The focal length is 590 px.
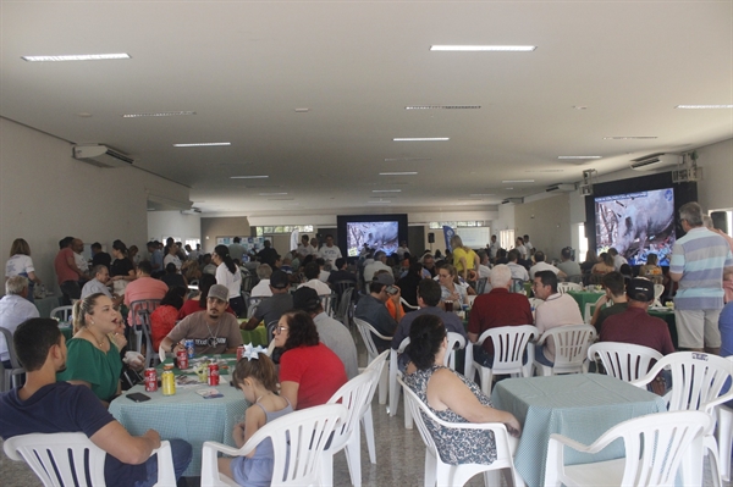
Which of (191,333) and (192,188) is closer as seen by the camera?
(191,333)

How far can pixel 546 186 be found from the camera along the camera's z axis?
16.1m

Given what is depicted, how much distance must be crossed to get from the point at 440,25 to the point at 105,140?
18.1 ft

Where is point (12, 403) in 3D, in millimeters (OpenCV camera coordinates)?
(-1267, 573, 2119)

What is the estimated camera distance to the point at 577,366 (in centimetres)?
440

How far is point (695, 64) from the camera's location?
5.08m

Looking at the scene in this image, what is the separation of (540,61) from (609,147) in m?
5.41

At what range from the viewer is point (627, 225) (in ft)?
40.2

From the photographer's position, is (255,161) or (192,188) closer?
(255,161)

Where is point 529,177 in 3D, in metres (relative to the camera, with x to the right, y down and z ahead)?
(3.78, -1.53, 13.72)

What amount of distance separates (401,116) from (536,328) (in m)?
3.20

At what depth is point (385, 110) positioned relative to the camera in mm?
6422

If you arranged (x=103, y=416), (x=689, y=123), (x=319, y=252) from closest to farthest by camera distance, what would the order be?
(x=103, y=416) → (x=689, y=123) → (x=319, y=252)

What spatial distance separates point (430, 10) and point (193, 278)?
14.7ft

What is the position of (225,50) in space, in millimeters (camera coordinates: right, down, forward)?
(-1038, -1420, 4352)

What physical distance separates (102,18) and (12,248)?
12.5ft

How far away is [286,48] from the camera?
4.34m

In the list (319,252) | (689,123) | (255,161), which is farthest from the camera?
(319,252)

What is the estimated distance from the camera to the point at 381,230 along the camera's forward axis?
2208 cm

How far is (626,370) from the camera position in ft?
11.3

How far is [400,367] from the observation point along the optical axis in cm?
437

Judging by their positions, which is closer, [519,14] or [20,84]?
[519,14]

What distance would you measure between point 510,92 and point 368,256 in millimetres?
8361
